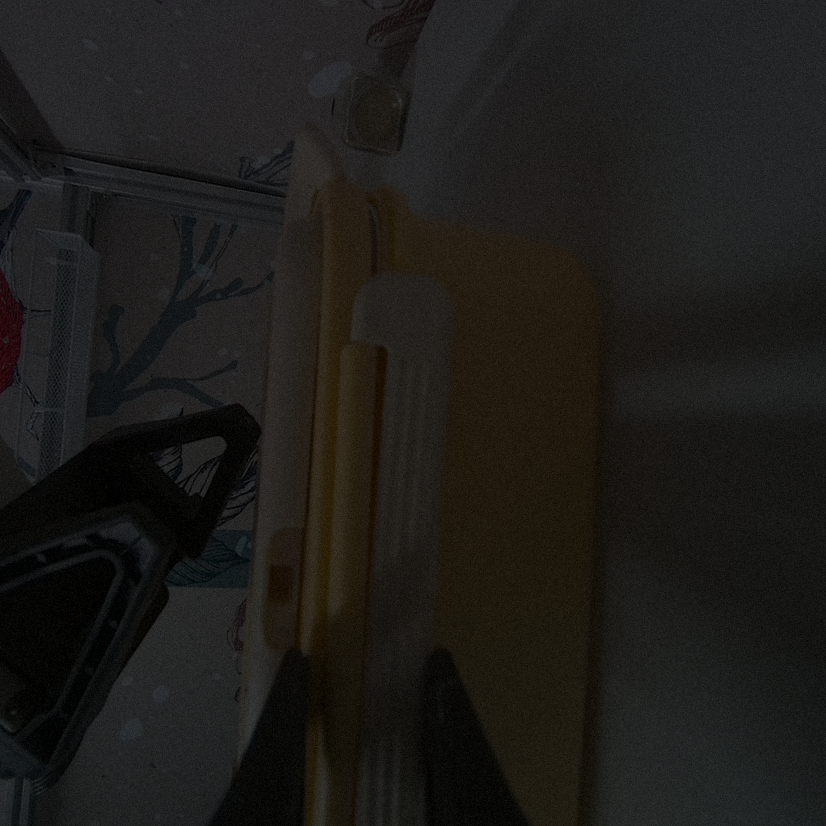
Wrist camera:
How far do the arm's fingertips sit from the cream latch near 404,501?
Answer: 3.9 centimeters
